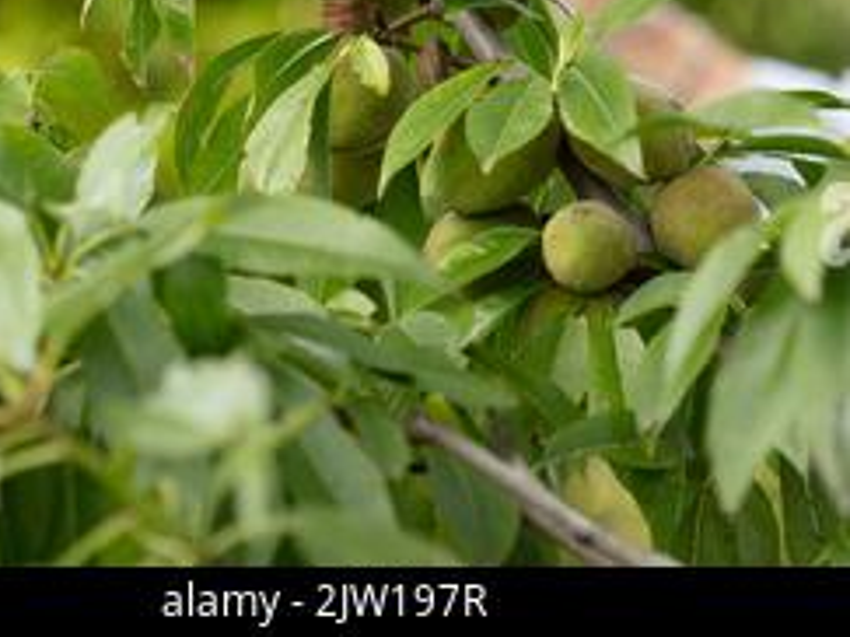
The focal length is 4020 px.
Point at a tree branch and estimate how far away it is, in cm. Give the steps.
Location: (536, 498)
Endpoints: (414, 418), (680, 565)
Size in the image = sqrt((680 - 414)^2 + (565 - 418)^2) = 304 px
Actual size: about 7.6 cm
Distance from the camera = focal length * actual size / size in the image = 4020 * 7.6 / 304 = 100.5 cm
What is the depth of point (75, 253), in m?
0.989
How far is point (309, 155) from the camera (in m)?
1.273
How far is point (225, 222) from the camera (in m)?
0.992
